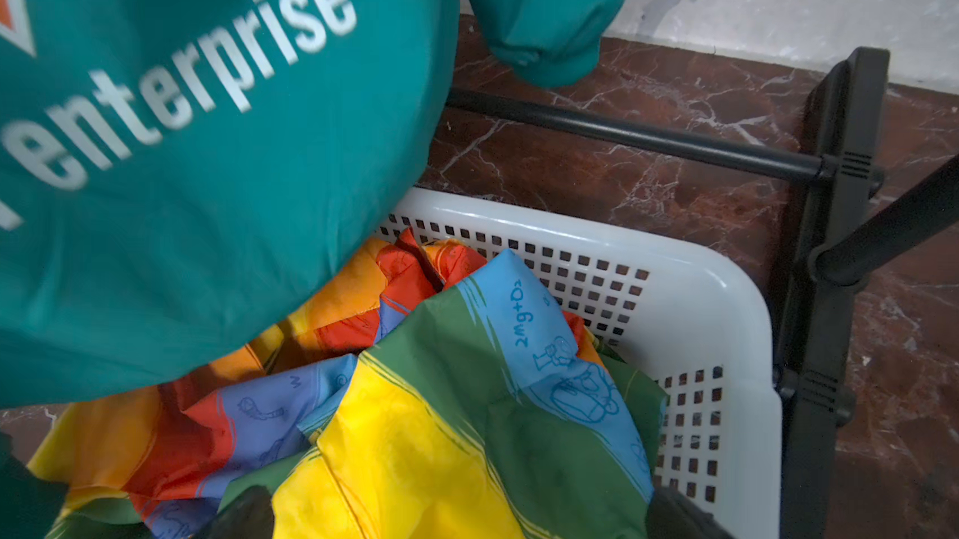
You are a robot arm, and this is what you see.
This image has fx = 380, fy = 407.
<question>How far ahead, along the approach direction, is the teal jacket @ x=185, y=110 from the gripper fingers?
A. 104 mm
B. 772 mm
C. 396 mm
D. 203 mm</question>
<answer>A</answer>
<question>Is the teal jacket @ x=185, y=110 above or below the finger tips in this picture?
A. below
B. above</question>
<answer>B</answer>
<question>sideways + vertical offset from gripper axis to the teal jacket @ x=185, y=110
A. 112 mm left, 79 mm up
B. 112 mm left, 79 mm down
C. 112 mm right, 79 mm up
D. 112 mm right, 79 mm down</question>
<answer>A</answer>
